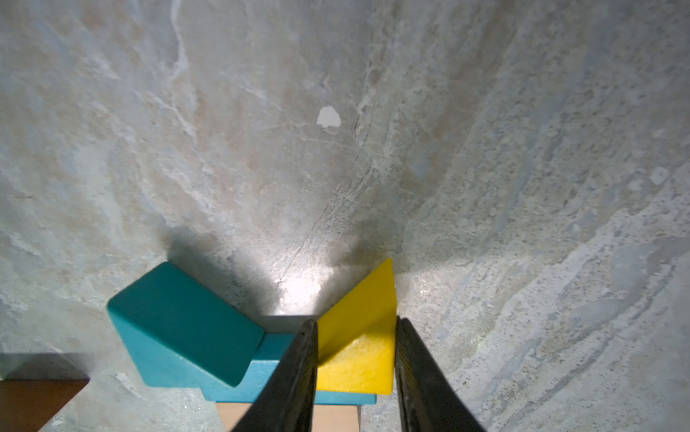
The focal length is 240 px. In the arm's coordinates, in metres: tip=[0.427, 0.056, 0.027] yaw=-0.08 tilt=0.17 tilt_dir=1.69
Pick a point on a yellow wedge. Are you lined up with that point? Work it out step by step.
Yellow wedge: at (359, 336)
Going straight down, the gripper lands at: (352, 352)
Gap right in the image ~ 0.003 m
Gap up in the image ~ 0.013 m
Image right, in the arm's axes = (cos(yaw), sin(yaw)) = (cos(-0.08), sin(-0.08)) = (0.997, -0.080)
Image up, in the arm's axes = (-sin(yaw), cos(yaw)) = (0.080, 0.997)
Move = gap right * image right + gap up * image up = 0.003 * (0.997, -0.080) + 0.013 * (0.080, 0.997) = (0.004, 0.013) m
Target = tip + move = (0.427, 0.056) + (0.004, 0.013) = (0.431, 0.069) m
Length of the move = sqrt(0.004**2 + 0.013**2) = 0.014 m
Lined up (within 0.02 m)? 0.014 < 0.02, so yes
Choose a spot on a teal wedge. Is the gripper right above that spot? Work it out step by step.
Teal wedge: at (179, 314)
Going straight down, the gripper lands at: (352, 352)
Gap right in the image ~ -0.069 m
Gap up in the image ~ 0.013 m
Image right, in the arm's axes = (cos(yaw), sin(yaw)) = (cos(-0.08), sin(-0.08)) = (0.997, -0.080)
Image up, in the arm's axes = (-sin(yaw), cos(yaw)) = (0.080, 0.997)
Move = gap right * image right + gap up * image up = -0.069 * (0.997, -0.080) + 0.013 * (0.080, 0.997) = (-0.068, 0.018) m
Target = tip + move = (0.427, 0.056) + (-0.068, 0.018) = (0.359, 0.074) m
Length of the move = sqrt((-0.068)**2 + 0.018**2) = 0.070 m
Lined up (within 0.02 m)? 0.070 >= 0.02, so no
